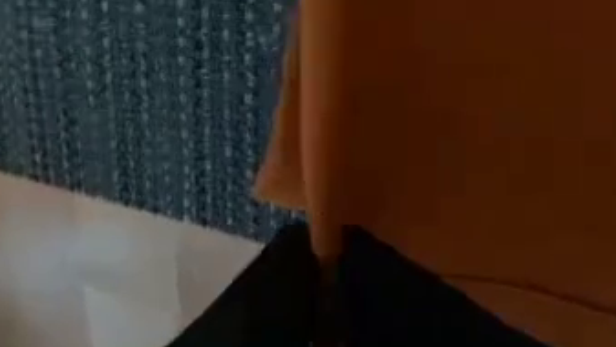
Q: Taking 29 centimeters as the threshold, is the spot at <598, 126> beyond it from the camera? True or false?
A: false
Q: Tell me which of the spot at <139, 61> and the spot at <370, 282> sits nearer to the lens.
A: spot at <370, 282>
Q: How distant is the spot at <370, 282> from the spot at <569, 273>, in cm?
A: 7
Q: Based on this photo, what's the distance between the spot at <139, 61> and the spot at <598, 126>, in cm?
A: 12
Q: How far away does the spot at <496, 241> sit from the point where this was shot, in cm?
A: 14
